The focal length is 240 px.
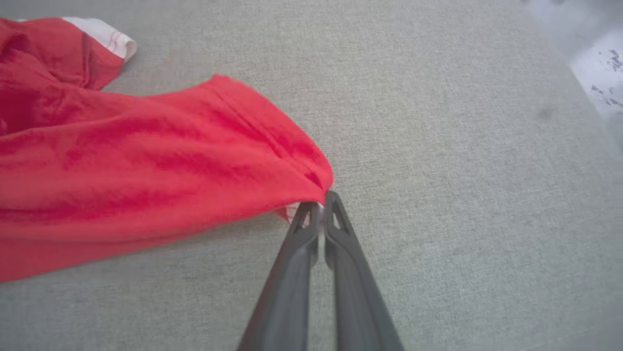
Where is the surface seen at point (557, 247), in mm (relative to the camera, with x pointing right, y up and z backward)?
(158, -47, -149)

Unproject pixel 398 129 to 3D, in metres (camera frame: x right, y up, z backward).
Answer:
(0.063, 0.032, -0.175)

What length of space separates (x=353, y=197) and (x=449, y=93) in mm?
119

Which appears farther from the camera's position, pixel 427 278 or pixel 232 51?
pixel 232 51

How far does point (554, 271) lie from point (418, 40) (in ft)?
0.659

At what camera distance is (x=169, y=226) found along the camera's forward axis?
137 millimetres

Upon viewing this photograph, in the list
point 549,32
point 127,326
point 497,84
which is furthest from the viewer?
point 549,32

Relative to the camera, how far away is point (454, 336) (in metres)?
0.134

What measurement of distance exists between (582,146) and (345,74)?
0.190 m

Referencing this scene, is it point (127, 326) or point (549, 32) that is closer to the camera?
point (127, 326)

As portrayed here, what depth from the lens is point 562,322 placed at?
5.40 inches

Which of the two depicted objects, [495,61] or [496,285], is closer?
[496,285]

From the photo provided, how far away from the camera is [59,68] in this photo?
166mm

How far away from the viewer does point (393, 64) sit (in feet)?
0.652

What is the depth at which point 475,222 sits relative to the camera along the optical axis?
0.153 m

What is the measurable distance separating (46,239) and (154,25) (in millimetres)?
188

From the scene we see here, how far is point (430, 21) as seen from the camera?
0.224m

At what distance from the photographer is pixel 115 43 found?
18.3 centimetres

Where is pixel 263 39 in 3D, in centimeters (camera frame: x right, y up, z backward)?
(-4.1, 11.5, -20.3)

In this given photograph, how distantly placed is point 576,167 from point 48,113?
37.3cm

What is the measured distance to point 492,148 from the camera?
0.172 m

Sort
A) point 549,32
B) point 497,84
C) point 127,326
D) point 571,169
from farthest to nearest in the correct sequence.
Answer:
point 549,32 > point 497,84 > point 571,169 > point 127,326

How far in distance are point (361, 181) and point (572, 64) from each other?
24.3 cm
